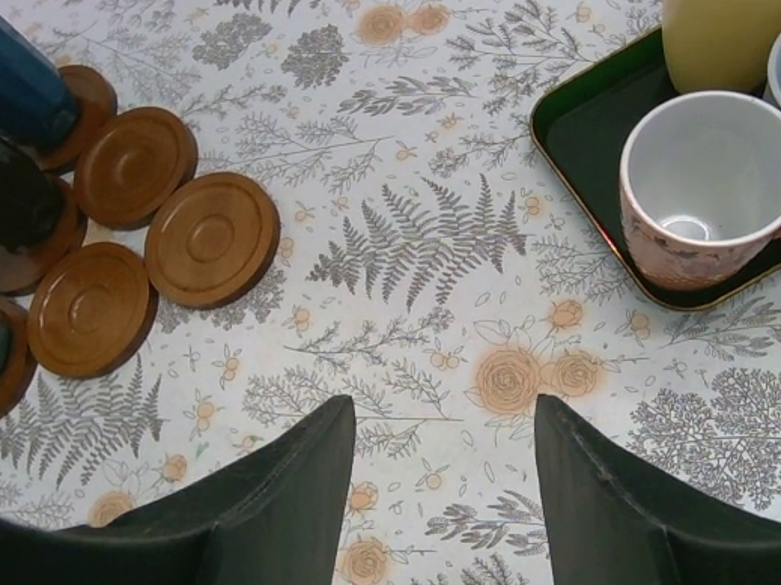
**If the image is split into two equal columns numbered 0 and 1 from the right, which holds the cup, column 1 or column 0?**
column 0

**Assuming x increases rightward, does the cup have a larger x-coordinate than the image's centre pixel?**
yes

